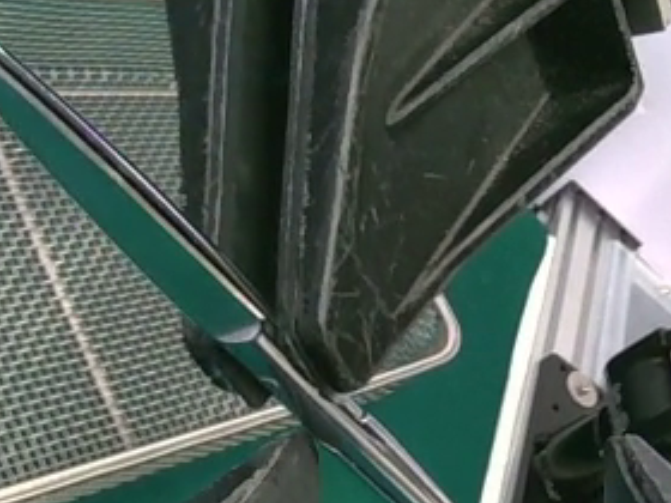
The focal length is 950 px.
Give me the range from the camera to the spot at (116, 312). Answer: Approx. 19.9 inches.
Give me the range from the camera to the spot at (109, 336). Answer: Approx. 19.4 inches.
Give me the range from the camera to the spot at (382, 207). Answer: Approx. 5.1 inches.
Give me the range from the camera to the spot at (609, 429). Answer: Approx. 22.5 inches.
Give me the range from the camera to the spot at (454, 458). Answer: Approx. 22.9 inches.
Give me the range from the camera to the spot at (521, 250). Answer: Approx. 28.8 inches.
